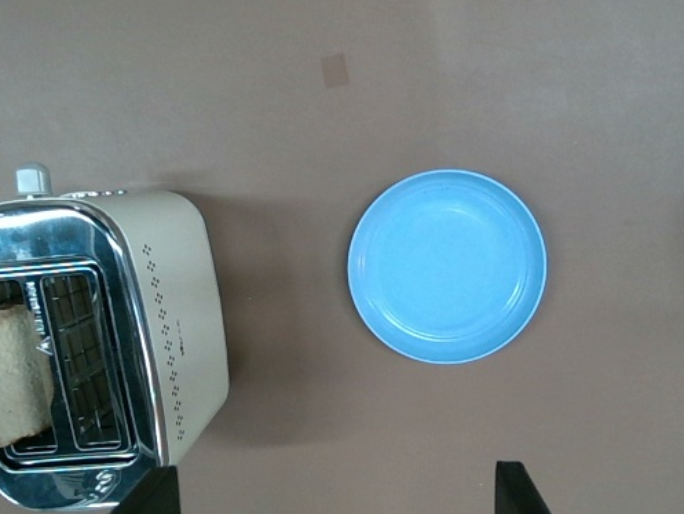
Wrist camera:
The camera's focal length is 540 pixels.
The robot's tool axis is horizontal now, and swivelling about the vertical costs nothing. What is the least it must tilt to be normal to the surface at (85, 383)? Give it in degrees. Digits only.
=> 34
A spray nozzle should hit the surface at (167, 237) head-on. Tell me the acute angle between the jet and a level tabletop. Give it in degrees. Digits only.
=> 0
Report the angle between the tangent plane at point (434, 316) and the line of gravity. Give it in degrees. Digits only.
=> 89
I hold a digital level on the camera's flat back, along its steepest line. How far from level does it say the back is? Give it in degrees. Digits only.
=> 11
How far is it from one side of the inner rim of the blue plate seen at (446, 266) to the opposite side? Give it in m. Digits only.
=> 0.184
